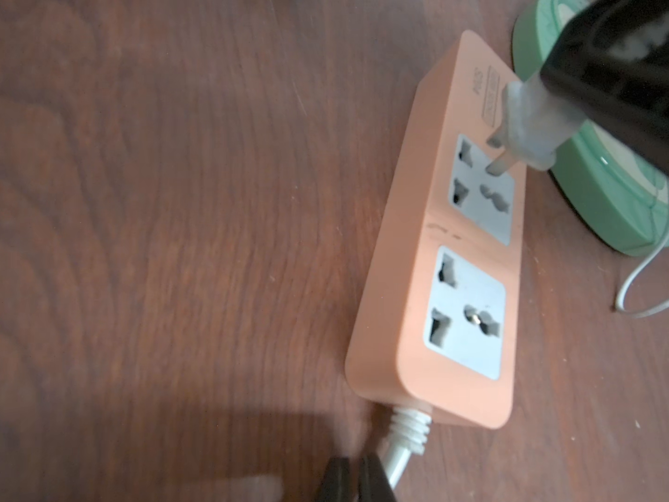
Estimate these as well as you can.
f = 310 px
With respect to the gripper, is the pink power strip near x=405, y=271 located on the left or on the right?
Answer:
right
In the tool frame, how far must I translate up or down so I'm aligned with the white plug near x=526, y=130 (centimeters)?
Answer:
up: 8.4 centimeters
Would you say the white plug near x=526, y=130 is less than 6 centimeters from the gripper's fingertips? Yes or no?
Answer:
no
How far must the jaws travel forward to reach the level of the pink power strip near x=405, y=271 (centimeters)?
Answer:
2.5 centimeters
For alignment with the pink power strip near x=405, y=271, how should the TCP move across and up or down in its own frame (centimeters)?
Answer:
right: 1.4 centimeters, up: 4.8 centimeters
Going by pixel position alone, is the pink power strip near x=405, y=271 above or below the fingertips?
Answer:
above
